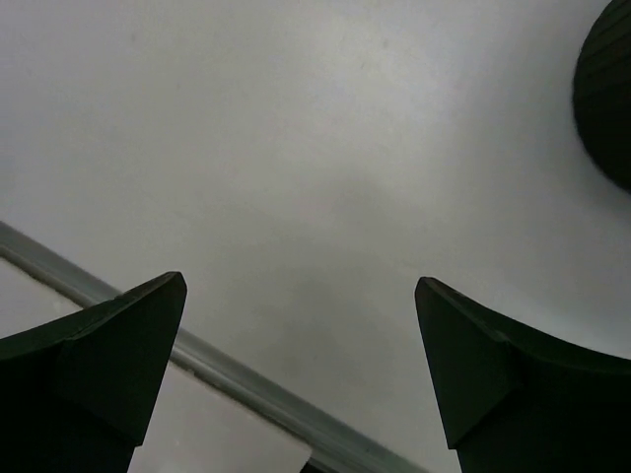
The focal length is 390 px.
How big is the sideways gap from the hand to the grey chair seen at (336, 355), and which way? This photo doesn't show any grey chair.
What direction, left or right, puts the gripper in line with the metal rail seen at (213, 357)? left
